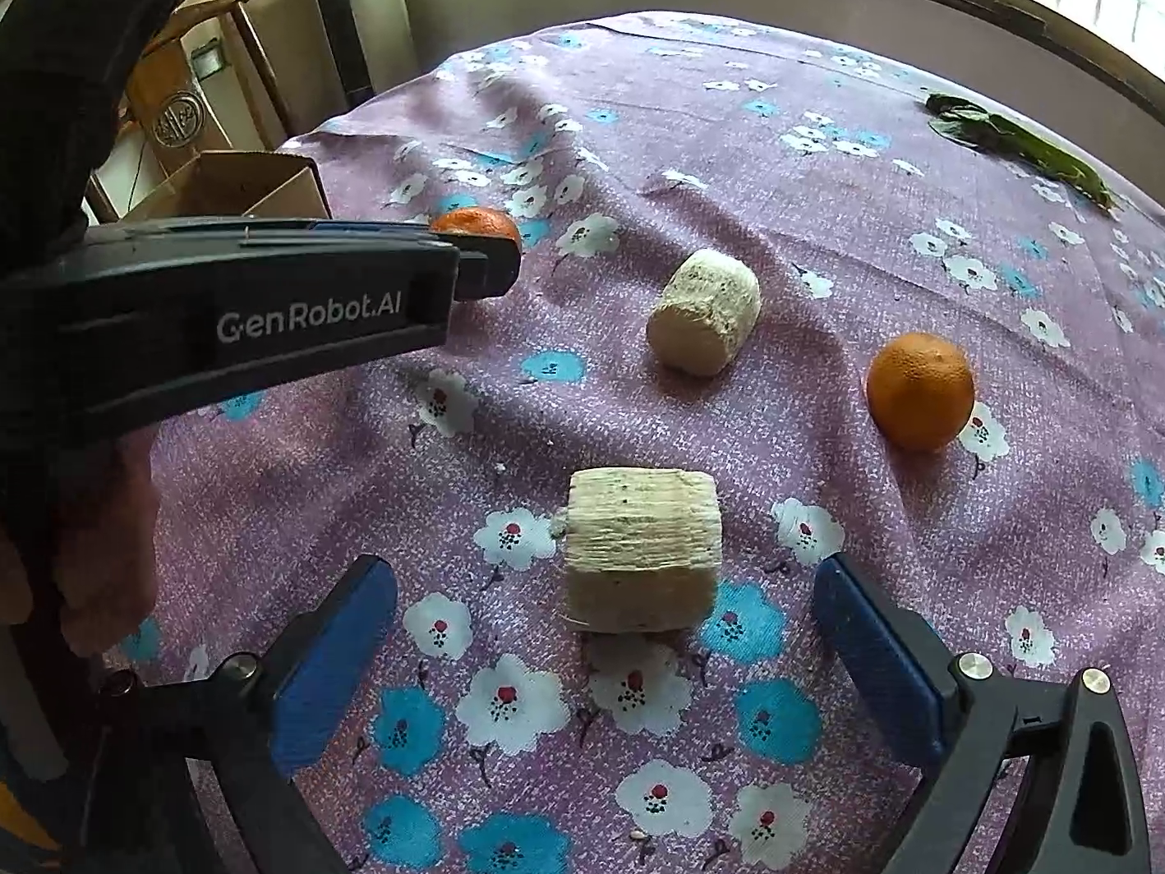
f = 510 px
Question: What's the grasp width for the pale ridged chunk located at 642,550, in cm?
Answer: ~3.1 centimeters

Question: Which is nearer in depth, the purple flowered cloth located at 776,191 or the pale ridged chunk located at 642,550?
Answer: the pale ridged chunk

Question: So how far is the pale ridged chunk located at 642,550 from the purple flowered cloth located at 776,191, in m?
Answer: ~0.196 meters

